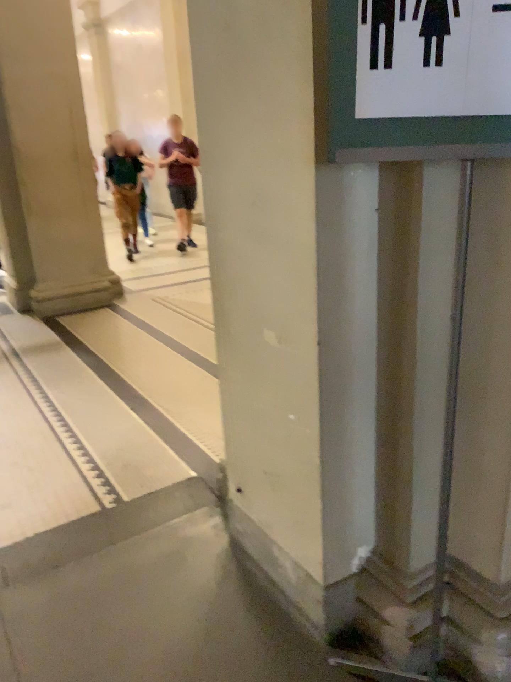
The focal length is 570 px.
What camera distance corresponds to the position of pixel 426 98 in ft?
3.27

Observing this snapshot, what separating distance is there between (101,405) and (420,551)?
230cm

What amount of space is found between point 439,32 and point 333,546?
1.34m

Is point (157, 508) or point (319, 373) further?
point (157, 508)

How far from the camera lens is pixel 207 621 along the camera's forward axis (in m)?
1.85

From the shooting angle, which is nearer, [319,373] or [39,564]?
[319,373]

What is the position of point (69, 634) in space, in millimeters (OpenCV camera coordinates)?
(-603, 949, 1834)

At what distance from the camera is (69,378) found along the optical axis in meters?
3.83

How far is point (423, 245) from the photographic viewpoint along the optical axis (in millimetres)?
1357

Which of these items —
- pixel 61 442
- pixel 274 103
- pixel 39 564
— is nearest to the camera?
pixel 274 103

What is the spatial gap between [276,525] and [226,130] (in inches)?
47.8

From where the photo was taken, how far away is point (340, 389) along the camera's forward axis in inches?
60.3

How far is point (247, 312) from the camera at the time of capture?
5.56 ft

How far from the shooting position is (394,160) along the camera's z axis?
1.09 meters

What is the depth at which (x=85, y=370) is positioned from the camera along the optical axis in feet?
12.9

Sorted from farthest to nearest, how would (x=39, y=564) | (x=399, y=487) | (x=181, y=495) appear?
(x=181, y=495), (x=39, y=564), (x=399, y=487)

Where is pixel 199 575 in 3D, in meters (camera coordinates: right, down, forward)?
(-0.20, 0.85, 2.05)

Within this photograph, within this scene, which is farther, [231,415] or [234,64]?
[231,415]

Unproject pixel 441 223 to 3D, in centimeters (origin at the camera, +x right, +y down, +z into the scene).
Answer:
(44, -27, 135)

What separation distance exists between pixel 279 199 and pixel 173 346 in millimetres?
3001

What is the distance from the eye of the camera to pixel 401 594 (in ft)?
5.31

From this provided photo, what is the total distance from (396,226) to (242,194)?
1.48 ft

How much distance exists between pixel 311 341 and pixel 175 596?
109cm
